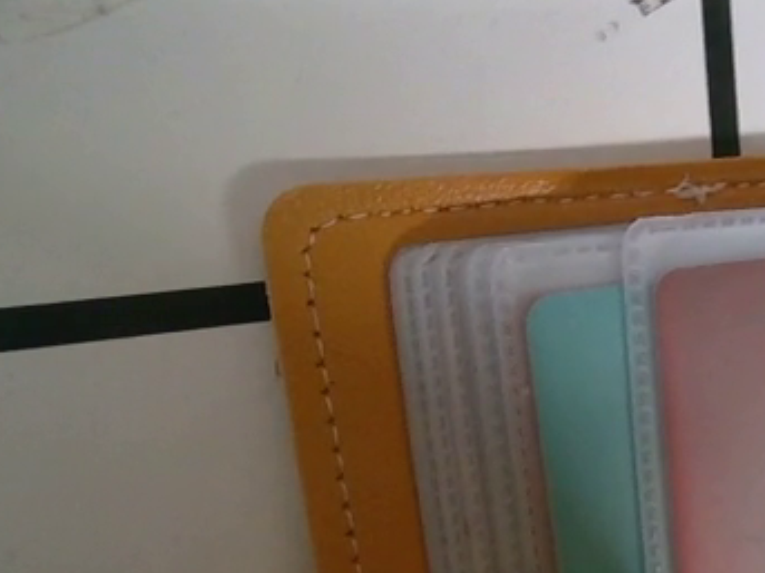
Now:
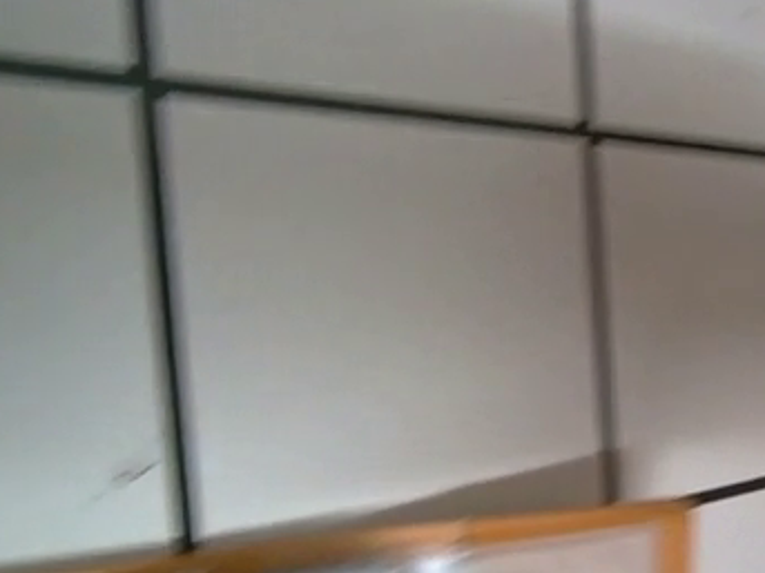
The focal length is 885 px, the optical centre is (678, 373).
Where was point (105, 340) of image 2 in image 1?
out of view
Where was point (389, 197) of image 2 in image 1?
out of view
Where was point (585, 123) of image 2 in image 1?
out of view
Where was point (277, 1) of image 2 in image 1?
out of view
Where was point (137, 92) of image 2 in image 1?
out of view
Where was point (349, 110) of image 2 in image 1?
out of view
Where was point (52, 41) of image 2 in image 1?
out of view
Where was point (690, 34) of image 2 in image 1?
out of view
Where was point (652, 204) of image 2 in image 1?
out of view
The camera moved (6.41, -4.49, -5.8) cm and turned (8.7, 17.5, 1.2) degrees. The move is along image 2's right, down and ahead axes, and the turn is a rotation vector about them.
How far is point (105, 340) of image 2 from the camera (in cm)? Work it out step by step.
In image 1: out of view, so can't triangulate
Depth by eye ≈ 15.4 cm
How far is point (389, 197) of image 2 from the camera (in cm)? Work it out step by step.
In image 1: out of view, so can't triangulate
Depth by eye ≈ 18.9 cm
